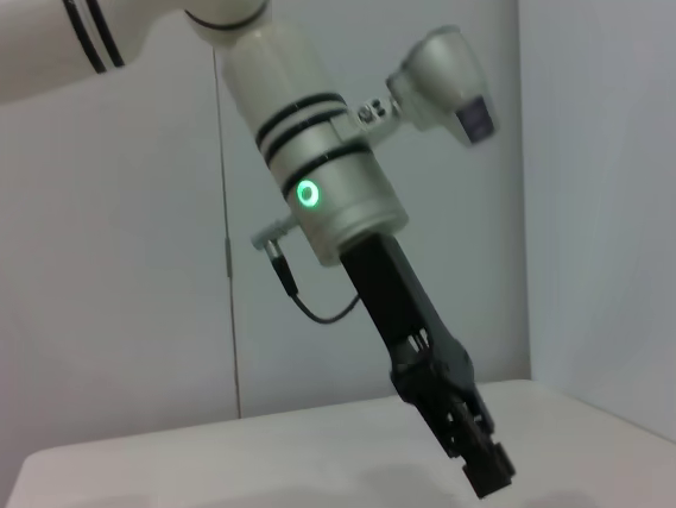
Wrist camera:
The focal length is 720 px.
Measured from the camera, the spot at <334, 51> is 0.794 meters away.
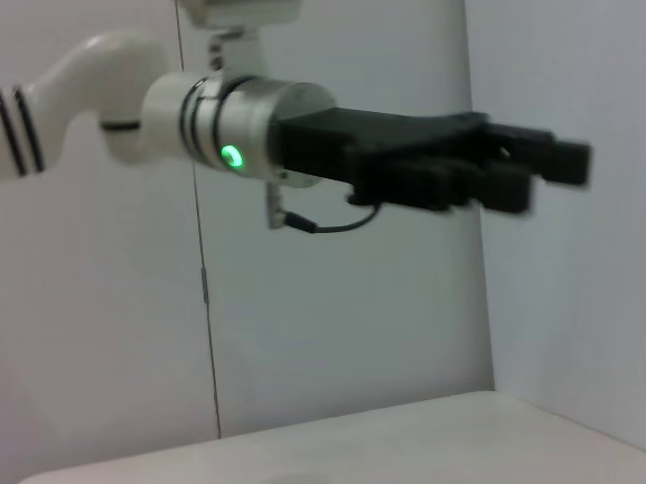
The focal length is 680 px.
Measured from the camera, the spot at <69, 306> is 0.765 meters away.
